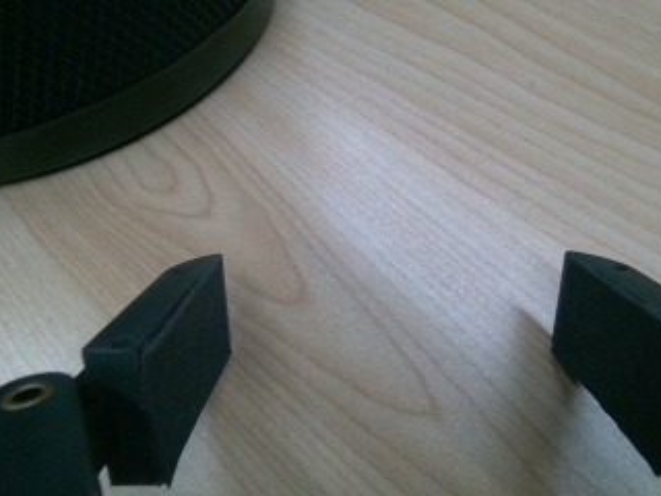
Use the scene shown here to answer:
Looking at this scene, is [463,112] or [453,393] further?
[463,112]

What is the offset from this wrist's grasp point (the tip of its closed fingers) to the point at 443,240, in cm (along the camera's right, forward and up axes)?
(1.6, 0.5, 0.8)

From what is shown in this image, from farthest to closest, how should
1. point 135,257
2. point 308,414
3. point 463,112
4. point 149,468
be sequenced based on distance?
1. point 463,112
2. point 135,257
3. point 308,414
4. point 149,468

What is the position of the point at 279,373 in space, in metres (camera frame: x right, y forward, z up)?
(-0.011, 0.102, -0.028)

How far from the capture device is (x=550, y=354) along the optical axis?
0.102 meters

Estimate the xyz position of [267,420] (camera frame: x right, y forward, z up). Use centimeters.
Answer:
(-1.3, 9.7, -3.7)

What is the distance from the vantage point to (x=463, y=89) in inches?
5.67

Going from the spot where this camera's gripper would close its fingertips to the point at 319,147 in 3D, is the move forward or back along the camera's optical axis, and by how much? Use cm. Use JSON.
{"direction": "forward", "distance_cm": 2.2}

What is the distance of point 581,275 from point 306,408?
62mm

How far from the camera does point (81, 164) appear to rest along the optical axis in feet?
0.440

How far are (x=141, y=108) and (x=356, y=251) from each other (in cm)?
7.3

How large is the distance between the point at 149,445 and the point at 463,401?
0.065 metres

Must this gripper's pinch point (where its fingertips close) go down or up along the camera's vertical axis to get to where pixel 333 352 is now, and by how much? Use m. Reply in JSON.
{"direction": "down", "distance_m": 0.018}

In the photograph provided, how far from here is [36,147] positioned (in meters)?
0.121

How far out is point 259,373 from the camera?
103 millimetres

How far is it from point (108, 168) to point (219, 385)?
0.074 meters

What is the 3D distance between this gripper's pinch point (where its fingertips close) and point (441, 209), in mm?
26

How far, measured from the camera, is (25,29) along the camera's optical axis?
0.344 ft

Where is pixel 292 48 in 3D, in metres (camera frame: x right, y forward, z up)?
(-0.013, 0.156, 0.069)

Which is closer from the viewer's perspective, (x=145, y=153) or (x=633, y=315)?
(x=633, y=315)

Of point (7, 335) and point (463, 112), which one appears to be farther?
point (463, 112)

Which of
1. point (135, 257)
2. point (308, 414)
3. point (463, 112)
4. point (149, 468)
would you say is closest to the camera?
point (149, 468)

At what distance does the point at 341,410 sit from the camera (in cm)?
9.8

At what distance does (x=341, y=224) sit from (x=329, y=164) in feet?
0.068

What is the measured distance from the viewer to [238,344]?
0.106 metres

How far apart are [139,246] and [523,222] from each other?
0.102m

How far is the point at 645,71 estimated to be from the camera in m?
0.146
